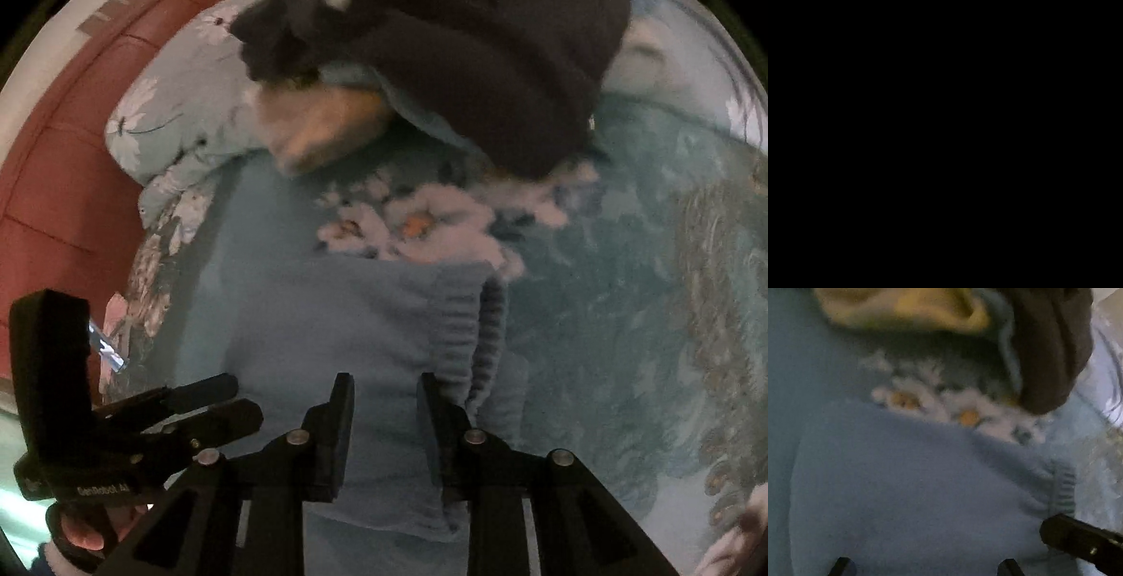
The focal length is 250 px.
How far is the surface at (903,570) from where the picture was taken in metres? roughly 0.136 metres
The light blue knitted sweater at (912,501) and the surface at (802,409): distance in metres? roughly 0.109 metres
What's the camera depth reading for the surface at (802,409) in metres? roughly 0.170 metres
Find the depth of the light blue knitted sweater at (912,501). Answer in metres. roughly 0.162 metres
